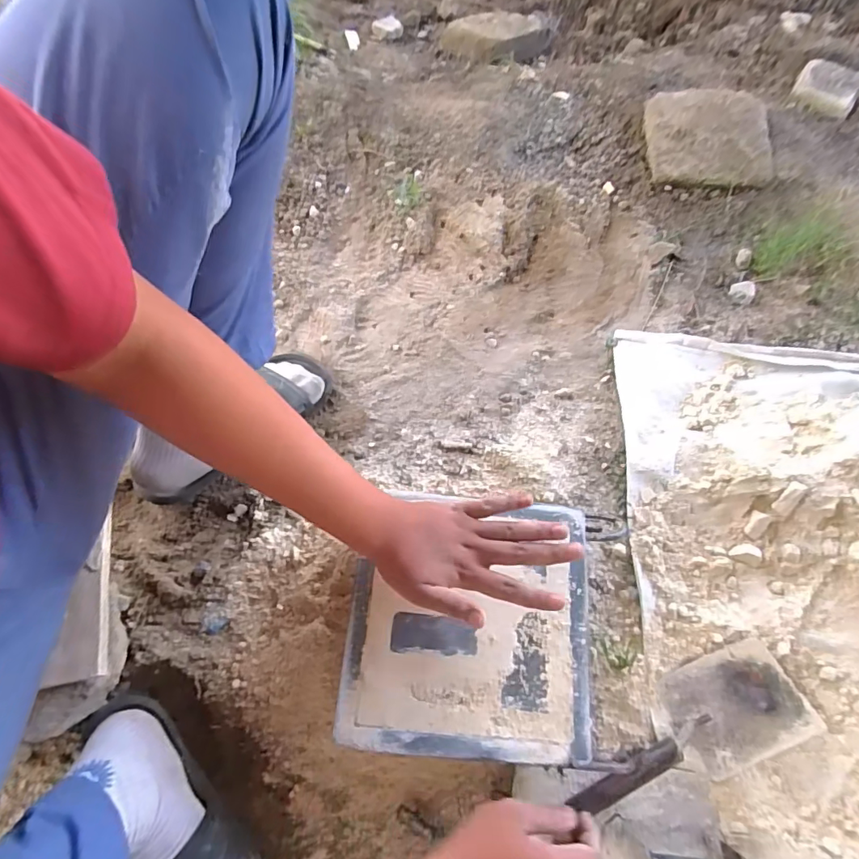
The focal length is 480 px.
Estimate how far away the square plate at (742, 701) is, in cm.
53.9
